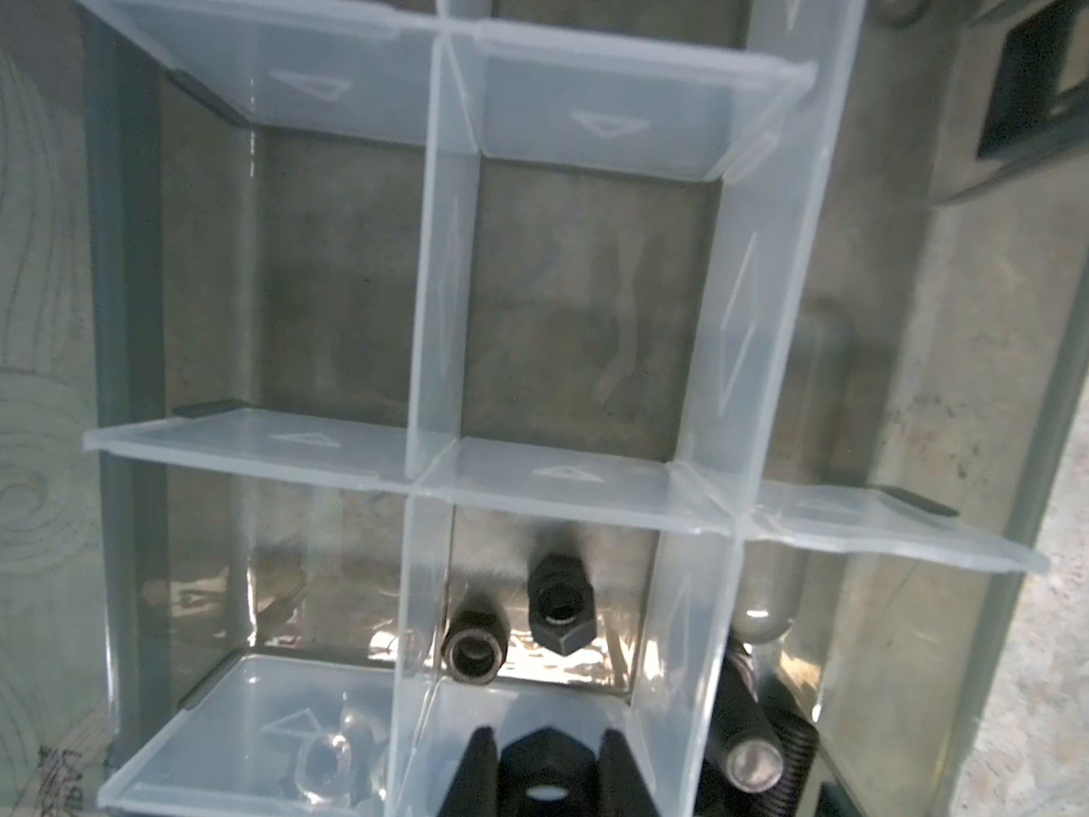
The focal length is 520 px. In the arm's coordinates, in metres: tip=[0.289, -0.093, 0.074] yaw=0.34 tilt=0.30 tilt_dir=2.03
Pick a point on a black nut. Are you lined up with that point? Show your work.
Black nut: pixel (563, 600)
Spot straight below the gripper: (537, 754)
Gap right in the image ~ 0.005 m
Gap up in the image ~ 0.005 m
Image right, in the arm's axes = (cos(yaw), sin(yaw)) = (cos(0.34), sin(0.34)) = (0.943, 0.333)
Image up, in the arm's axes = (-sin(yaw), cos(yaw)) = (-0.333, 0.943)
Move = gap right * image right + gap up * image up = 0.005 * (0.943, 0.333) + 0.005 * (-0.333, 0.943) = (0.003, 0.006) m
New position = tip + move = (0.289, -0.093) + (0.003, 0.006) = (0.292, -0.087) m
Length of the move = sqrt(0.003**2 + 0.006**2) = 0.007 m
Lined up (within 0.02 m)? 0.007 < 0.02, so yes
